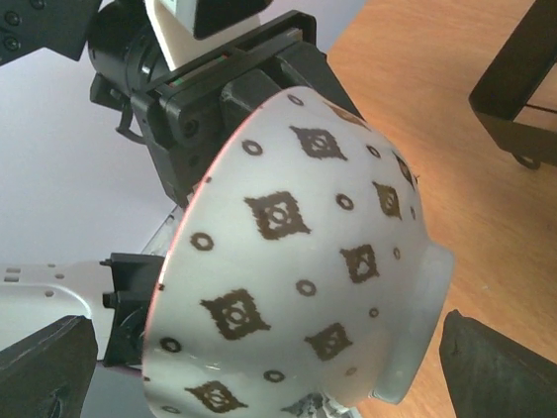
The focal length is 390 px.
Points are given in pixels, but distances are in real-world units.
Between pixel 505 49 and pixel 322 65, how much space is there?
6.06 inches

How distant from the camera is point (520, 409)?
68 mm

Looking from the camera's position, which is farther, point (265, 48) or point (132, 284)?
point (132, 284)

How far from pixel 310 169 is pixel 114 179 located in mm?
556

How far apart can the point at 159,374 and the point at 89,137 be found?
0.524 meters

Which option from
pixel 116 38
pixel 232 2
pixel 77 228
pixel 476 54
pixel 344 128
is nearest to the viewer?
pixel 344 128

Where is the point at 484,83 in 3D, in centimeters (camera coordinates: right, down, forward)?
(13.2, -8.0, 25.0)

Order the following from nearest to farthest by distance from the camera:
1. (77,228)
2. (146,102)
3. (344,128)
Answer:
(344,128), (146,102), (77,228)

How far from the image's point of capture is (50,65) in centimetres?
46.9

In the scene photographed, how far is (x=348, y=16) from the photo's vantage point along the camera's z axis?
56.9 centimetres

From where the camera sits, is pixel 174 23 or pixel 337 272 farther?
pixel 174 23

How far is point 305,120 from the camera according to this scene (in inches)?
3.82

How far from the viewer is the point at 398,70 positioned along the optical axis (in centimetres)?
41.4

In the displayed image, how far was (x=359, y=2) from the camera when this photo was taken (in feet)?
1.854

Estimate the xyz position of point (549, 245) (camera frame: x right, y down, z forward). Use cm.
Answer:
(16.9, 2.3, 24.6)

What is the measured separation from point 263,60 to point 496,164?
21.5 cm

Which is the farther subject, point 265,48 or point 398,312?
point 265,48

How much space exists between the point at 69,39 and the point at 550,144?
0.262 metres

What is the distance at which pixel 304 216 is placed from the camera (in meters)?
0.083

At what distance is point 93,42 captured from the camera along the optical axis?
208 millimetres

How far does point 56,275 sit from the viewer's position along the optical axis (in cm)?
27.3

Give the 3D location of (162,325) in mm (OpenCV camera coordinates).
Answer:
(-25, 25, 83)

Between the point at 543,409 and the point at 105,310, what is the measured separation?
0.878 ft
